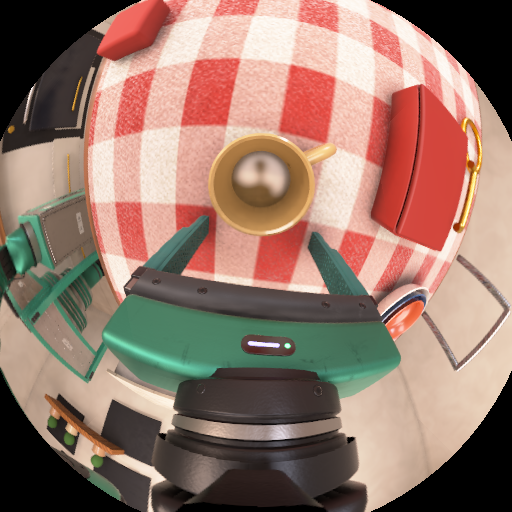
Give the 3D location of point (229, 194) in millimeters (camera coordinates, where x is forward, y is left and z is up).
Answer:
(154, 25, 59)

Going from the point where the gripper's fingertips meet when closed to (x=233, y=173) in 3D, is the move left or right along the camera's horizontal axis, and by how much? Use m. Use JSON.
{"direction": "left", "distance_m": 0.029}

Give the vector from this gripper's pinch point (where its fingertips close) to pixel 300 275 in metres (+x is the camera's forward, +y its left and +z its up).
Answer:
(0.033, -0.060, -0.058)

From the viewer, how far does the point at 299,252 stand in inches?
8.67

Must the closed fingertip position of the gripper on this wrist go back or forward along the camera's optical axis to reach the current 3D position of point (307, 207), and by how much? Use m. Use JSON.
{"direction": "back", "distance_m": 0.091}

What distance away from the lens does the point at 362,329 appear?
0.200 feet

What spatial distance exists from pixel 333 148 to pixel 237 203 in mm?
104

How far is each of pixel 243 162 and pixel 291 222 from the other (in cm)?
9.3

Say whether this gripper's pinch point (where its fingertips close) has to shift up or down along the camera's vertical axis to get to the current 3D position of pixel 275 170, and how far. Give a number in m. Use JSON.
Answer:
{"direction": "up", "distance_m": 0.061}

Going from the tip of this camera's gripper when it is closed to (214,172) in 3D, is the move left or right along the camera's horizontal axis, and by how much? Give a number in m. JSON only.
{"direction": "left", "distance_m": 0.034}

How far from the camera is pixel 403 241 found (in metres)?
0.205

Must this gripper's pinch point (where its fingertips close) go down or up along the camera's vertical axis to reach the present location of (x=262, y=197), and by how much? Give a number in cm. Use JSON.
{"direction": "up", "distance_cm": 3.5}

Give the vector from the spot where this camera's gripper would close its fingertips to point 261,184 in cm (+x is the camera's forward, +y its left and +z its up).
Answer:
(-3.4, -0.1, 4.8)

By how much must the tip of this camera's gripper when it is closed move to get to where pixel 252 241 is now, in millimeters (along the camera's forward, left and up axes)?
(8, 10, -12)

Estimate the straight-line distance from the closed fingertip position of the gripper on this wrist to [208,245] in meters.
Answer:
0.071

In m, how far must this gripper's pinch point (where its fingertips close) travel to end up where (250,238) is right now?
0.016

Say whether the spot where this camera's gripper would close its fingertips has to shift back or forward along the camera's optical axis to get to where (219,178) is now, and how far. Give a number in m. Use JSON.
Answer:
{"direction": "back", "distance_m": 0.085}

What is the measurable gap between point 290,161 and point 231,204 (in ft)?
0.218

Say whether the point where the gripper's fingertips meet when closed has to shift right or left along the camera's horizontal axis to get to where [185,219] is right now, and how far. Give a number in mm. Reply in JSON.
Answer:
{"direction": "left", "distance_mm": 95}

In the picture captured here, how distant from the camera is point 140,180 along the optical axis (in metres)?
0.171
